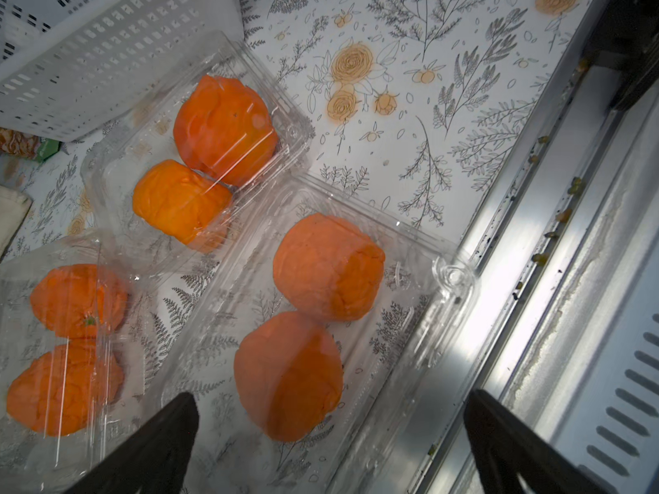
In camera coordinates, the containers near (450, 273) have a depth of 19.0 cm.
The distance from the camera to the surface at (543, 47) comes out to 20.5 cm.
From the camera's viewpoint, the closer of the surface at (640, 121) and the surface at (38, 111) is the surface at (640, 121).
